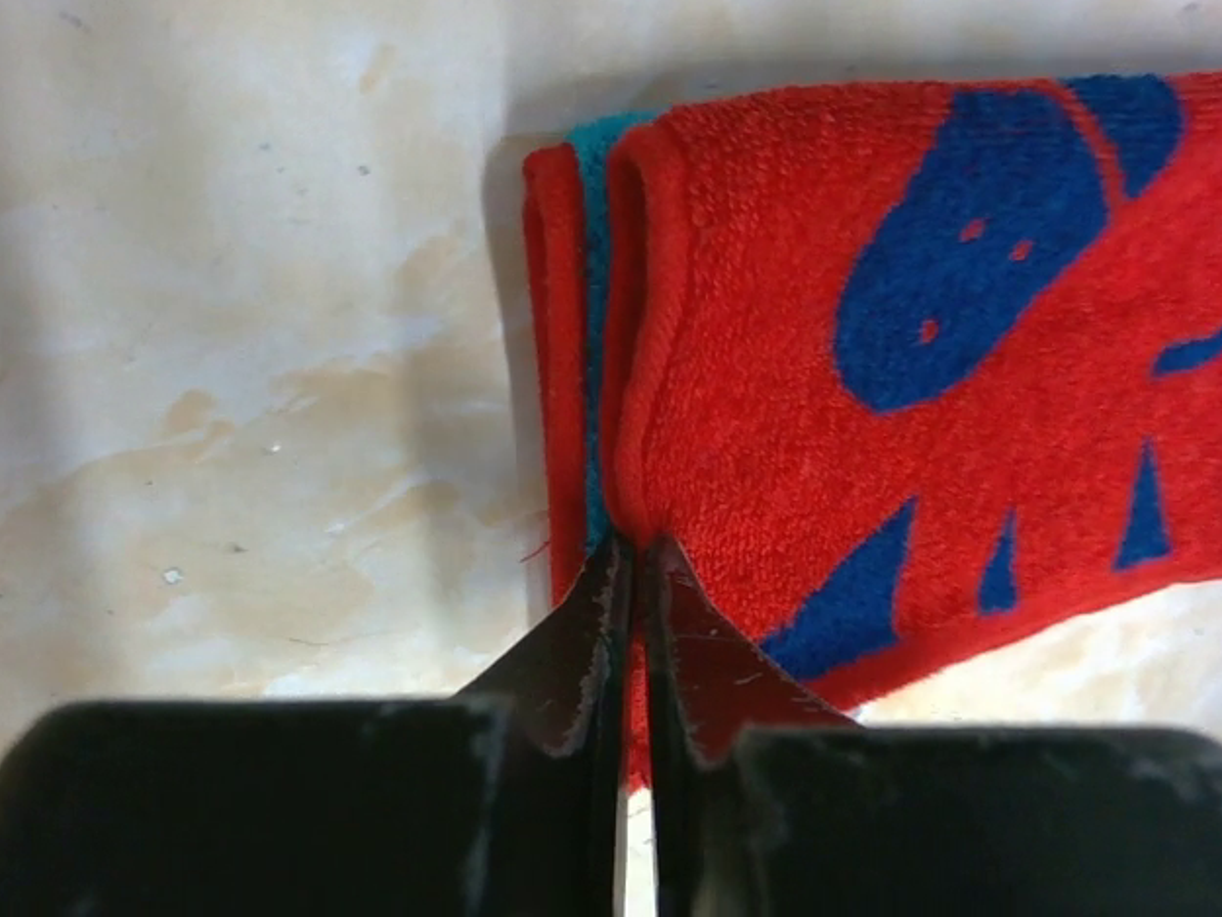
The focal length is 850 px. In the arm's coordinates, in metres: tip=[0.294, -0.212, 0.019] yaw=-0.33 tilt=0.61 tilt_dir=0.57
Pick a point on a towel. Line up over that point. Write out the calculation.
Towel: at (996, 341)
Going straight down, the gripper lands at: (623, 538)
Error right in the image ≈ 0.070 m
Error up in the image ≈ 0.033 m
Image right, in the arm's axes = (cos(yaw), sin(yaw)) = (cos(-0.33), sin(-0.33)) = (0.946, -0.324)
Image up, in the arm's axes = (-sin(yaw), cos(yaw)) = (0.324, 0.946)
Move = error right × image right + error up × image up = 0.070 × (0.946, -0.324) + 0.033 × (0.324, 0.946) = (0.077, 0.009) m
Goal = tip + move = (0.294, -0.212) + (0.077, 0.009) = (0.371, -0.203) m
Length of the move = √(0.077² + 0.009²) = 0.078 m
Already lined up (within 0.02 m)? 0.078 ≥ 0.02, so no
